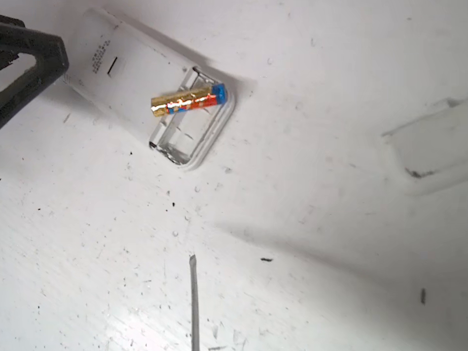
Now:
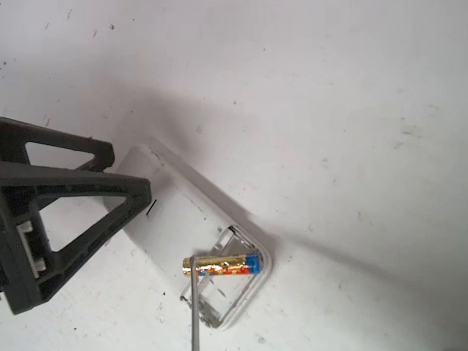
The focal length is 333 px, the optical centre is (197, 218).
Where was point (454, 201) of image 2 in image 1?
[391, 14]
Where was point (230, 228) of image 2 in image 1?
[194, 69]
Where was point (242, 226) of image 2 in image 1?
[205, 68]
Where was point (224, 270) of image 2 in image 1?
[191, 103]
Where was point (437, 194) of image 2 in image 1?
[377, 10]
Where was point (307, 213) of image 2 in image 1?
[265, 49]
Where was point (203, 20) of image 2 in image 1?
out of view
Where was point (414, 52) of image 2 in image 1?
out of view
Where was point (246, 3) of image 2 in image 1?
out of view
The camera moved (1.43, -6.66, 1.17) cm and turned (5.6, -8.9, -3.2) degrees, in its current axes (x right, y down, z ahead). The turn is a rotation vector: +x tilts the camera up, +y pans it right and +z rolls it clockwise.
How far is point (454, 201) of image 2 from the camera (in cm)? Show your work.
Match in image 1: (391, 14)
Lens distortion: small, but non-square pixels can throw off triangulation
Estimated depth ≈ 14.4 cm
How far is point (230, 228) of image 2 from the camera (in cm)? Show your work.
Match in image 1: (194, 69)
Lens distortion: small, but non-square pixels can throw off triangulation
Estimated depth ≈ 18.6 cm
